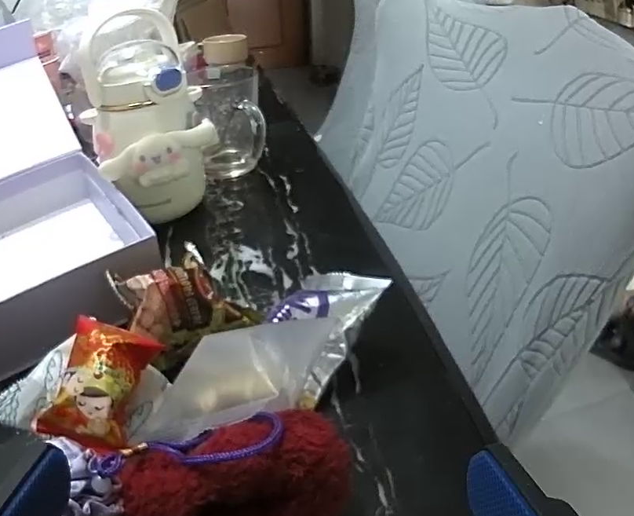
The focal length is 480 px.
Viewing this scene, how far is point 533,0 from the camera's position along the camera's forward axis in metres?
1.761

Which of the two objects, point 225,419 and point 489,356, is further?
point 489,356

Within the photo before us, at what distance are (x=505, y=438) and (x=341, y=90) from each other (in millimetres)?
859

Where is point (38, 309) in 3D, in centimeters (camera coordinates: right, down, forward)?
(-18.1, 3.1, 27.5)

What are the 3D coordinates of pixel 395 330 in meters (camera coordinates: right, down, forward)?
(0.054, 0.048, 0.322)

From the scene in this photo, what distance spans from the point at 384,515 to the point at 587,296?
0.721 feet

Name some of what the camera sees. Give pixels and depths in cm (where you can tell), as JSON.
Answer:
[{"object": "fuzzy dark red pouch", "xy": [232, 503], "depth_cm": 15.7}, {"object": "glass mug", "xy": [232, 129]}, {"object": "clear zip bag", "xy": [248, 371]}, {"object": "grey leaf-patterned chair", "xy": [514, 192], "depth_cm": 39.6}, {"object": "red snack packet", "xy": [99, 388], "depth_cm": 19.8}]

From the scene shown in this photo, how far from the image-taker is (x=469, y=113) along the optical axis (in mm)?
461

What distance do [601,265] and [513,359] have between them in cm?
11.0

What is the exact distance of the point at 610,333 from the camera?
1.288 m

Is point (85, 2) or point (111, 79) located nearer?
point (111, 79)

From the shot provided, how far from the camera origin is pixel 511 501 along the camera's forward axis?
8.5 cm

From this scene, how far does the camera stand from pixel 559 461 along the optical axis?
100.5cm

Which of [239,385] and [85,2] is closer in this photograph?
[239,385]

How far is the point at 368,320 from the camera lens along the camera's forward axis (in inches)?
12.97

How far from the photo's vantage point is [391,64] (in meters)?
0.554

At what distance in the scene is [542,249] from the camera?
1.175ft

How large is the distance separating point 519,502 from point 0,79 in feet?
2.167
